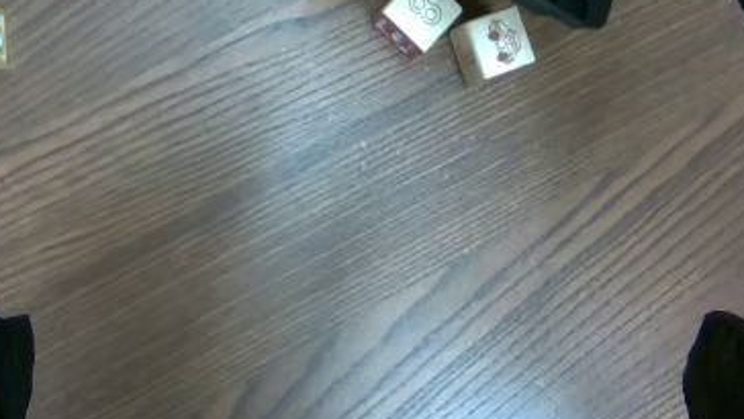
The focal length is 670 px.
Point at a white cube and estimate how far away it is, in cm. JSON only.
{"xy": [491, 43], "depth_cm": 33.5}
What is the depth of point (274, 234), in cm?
34.6
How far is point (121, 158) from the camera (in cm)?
33.8
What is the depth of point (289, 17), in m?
0.353
